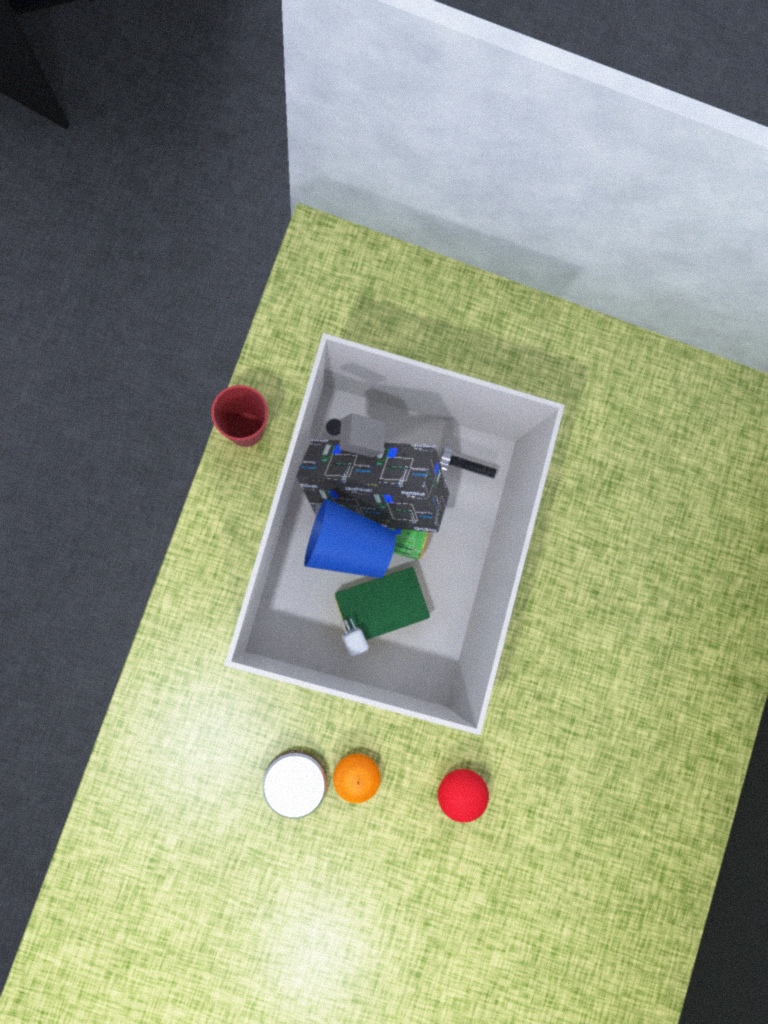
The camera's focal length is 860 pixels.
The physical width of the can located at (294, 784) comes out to 84 mm.
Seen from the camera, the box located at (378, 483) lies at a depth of 1041 mm.
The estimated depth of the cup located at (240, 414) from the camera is 1211 mm.
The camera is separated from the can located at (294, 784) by 1134 mm.
